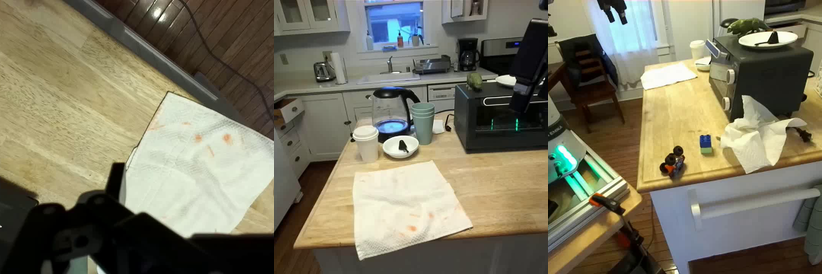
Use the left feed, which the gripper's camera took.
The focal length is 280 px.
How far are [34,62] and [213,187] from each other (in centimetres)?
38.6

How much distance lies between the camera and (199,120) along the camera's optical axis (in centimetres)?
47.1

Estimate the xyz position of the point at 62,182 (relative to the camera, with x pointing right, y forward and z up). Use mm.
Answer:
(-141, 532, -85)

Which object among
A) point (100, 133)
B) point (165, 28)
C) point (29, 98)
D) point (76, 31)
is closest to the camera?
point (76, 31)

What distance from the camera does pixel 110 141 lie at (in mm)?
492

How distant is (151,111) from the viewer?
1.529 ft

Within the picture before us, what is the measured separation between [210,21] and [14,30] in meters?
1.077

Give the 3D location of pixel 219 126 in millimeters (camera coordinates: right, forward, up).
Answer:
(142, 478, 17)

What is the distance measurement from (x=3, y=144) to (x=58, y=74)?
165 mm

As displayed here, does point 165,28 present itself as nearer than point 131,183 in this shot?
No

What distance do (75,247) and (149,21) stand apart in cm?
129.3

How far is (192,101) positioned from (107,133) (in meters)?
0.155

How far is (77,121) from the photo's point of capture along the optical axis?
47.2 cm

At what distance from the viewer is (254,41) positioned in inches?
51.77

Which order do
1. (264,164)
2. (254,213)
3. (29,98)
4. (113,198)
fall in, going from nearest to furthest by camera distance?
(113,198) < (29,98) < (264,164) < (254,213)

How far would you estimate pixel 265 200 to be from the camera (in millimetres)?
565

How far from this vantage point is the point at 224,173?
0.524 m

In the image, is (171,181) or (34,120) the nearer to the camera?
(34,120)

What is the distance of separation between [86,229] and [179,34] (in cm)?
131.4

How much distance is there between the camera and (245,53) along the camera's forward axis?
4.408 ft

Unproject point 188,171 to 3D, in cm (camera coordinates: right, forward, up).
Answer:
(9.7, 52.0, -6.4)

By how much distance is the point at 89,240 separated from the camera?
116 mm
